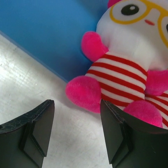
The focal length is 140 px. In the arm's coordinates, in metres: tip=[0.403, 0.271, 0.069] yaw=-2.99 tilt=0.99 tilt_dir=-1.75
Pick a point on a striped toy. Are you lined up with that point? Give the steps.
Striped toy: at (130, 52)
Spot straight below the gripper: (68, 99)
Error right in the picture: about 0.076 m
Error up in the picture: about 0.059 m
Picture right, in the arm's axes = (cos(yaw), sin(yaw)) = (cos(-2.99), sin(-2.99)) = (-0.989, -0.151)
Picture up, in the arm's axes = (-sin(yaw), cos(yaw)) = (0.151, -0.989)
Move = error right * picture right + error up * picture up = 0.076 * (-0.989, -0.151) + 0.059 * (0.151, -0.989) = (-0.066, -0.070) m
Goal = tip + move = (0.403, 0.271) + (-0.066, -0.070) = (0.337, 0.201) m
Distance to move = sqrt((-0.066)^2 + (-0.070)^2) = 0.096 m
Lined up (within 0.02 m)? 0.096 >= 0.02, so no
